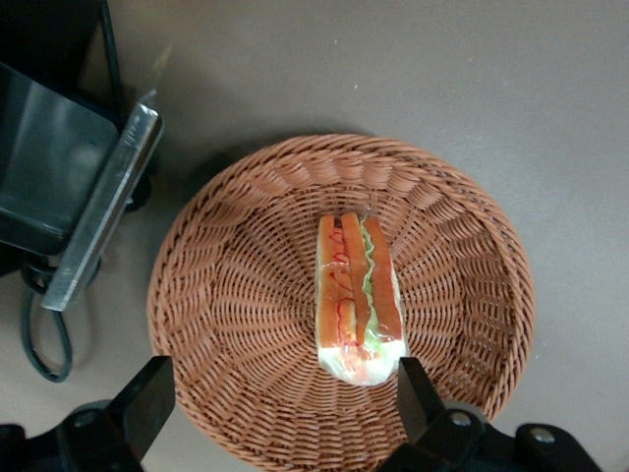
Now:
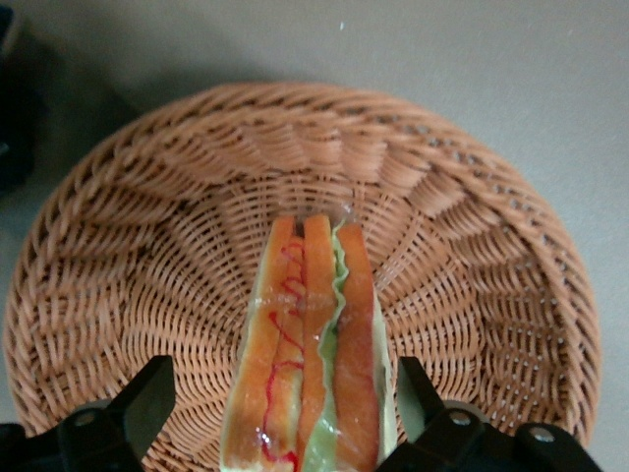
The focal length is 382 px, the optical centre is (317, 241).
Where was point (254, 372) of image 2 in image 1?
[327, 303]
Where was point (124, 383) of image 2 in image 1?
[214, 339]
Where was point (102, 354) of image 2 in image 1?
[201, 318]
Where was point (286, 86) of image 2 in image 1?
[331, 137]
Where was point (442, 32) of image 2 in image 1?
[423, 87]
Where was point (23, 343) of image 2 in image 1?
[162, 308]
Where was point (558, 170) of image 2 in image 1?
[506, 173]
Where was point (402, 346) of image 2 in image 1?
[408, 298]
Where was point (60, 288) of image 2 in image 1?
[181, 272]
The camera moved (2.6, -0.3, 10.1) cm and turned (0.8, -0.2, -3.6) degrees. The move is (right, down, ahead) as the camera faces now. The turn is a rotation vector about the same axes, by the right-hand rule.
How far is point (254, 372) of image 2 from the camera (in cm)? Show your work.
In image 1: (327, 303)
Lens distortion: small
Without the rotation = (327, 303) rotated by (-0.8, 0.2, 3.6) degrees = (324, 309)
Parallax in x = 324 - 254 = 70 px
Pixels from centre = 324 - 317 = 7 px
Depth = (focal length × move right - pixels from centre × move ahead) / parallax = (382 × 2.6 - 7 × 10.1) / 70 = (993.2 - 70.7) / 70 = 922.5 / 70 = 13.2 cm
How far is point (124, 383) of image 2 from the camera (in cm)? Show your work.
In image 1: (214, 339)
Lens distortion: small
Without the rotation = (214, 339) rotated by (-0.8, 0.2, 3.6) degrees = (209, 338)
Parallax in x = 209 - 124 = 85 px
Pixels from centre = 209 - 317 = -108 px
Depth = (focal length × move right - pixels from centre × move ahead) / parallax = (382 × 2.6 - (-108) × 10.1) / 85 = (993.2 - (-1090.8)) / 85 = 2084 / 85 = 24.5 cm
